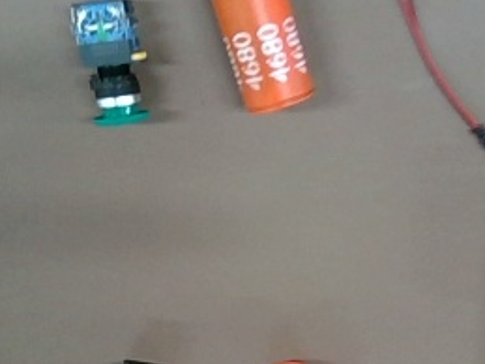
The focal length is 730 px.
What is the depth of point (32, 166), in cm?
51.0
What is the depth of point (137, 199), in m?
0.52
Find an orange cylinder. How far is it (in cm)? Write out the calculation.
Position in the image: (255, 17)
Edges: (229, 54), (299, 33)
Apparent span = √((299 − 229)² + (54 − 33)²) = 73 px
Actual span ≈ 4.5 cm
Distance from the camera = focal length × actual span / apparent span = 730 × 4.5 / 73 = 45.0 cm
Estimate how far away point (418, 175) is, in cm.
50.7
